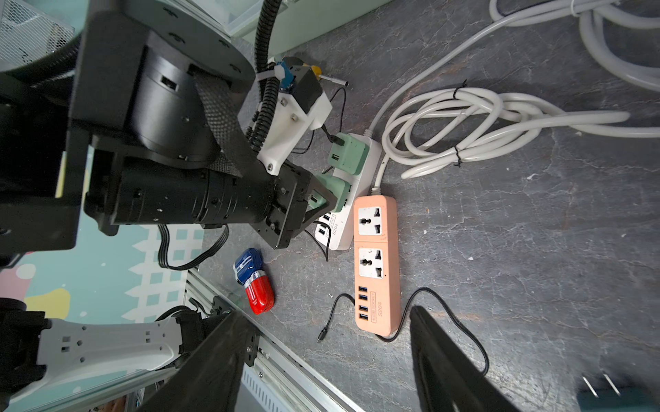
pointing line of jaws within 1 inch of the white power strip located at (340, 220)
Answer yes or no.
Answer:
no
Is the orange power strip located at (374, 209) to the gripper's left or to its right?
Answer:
right
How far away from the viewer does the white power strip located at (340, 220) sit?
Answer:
13.0 inches
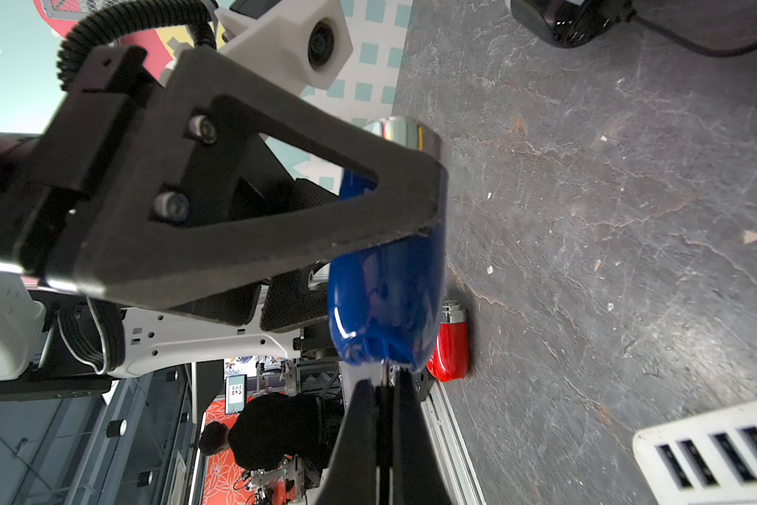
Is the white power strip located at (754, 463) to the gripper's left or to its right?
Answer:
right
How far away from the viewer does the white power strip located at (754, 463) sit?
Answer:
4.0 inches
